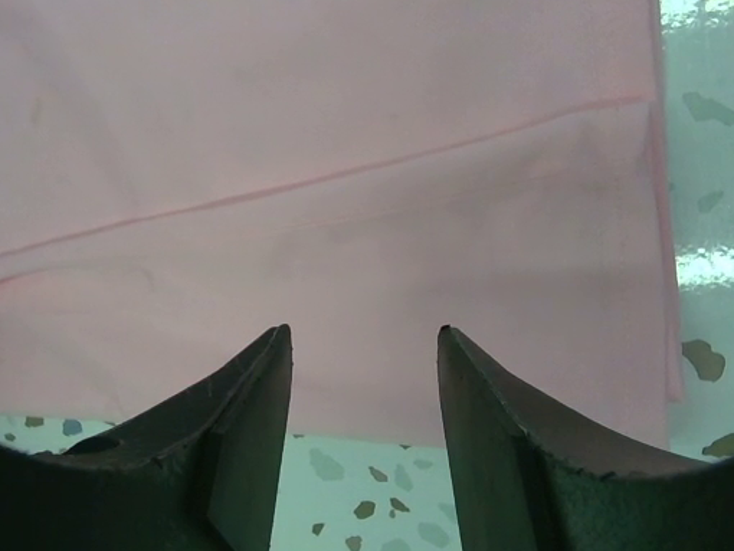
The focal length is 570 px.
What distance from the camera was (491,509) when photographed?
8.7 centimetres

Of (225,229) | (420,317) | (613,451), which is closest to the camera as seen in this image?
(613,451)

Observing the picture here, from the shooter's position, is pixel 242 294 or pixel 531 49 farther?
pixel 242 294

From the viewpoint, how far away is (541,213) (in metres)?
0.213

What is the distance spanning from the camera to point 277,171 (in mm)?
249

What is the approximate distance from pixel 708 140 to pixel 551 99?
0.175 feet

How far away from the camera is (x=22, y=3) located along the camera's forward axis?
10.82 inches

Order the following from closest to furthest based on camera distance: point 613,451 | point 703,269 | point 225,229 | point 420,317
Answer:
point 613,451, point 703,269, point 420,317, point 225,229

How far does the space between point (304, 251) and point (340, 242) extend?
0.72 inches

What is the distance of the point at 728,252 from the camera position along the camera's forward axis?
0.194m

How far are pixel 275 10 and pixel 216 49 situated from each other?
0.033m

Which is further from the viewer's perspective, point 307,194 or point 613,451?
point 307,194

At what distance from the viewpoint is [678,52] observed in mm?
184

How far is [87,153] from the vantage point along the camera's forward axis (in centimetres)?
28.4

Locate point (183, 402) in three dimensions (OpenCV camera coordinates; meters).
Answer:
(-0.030, 0.021, 0.093)

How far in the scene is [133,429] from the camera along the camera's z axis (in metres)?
0.081

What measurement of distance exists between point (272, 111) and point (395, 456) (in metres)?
0.166

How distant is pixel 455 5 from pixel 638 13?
6.2 cm

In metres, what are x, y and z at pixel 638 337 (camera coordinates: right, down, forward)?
(0.102, 0.023, 0.212)

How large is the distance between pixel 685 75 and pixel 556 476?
177 millimetres

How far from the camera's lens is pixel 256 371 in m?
0.107

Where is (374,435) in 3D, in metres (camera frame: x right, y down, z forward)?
(0.004, 0.075, 0.266)

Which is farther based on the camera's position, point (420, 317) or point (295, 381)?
point (295, 381)
